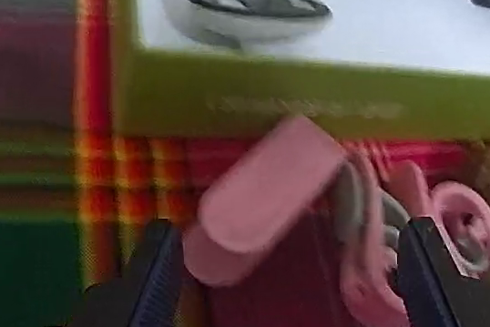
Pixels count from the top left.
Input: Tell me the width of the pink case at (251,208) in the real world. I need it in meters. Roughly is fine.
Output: 0.02 m.
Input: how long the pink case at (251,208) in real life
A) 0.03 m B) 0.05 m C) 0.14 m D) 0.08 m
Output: B
